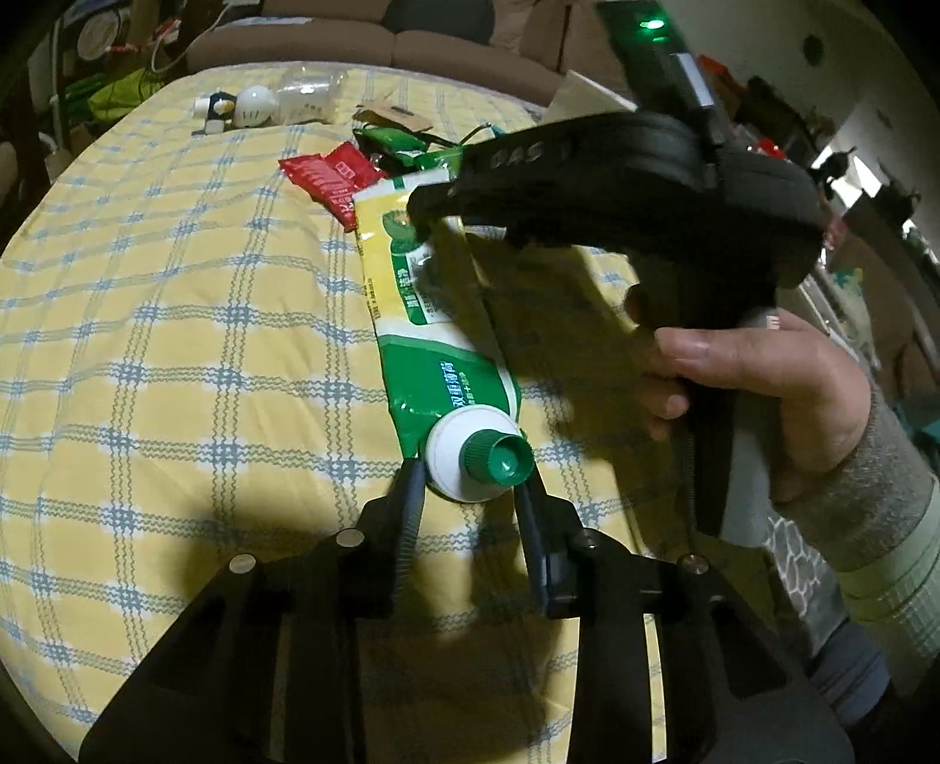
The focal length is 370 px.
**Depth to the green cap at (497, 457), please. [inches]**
4.1 inches

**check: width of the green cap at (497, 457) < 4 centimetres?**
yes

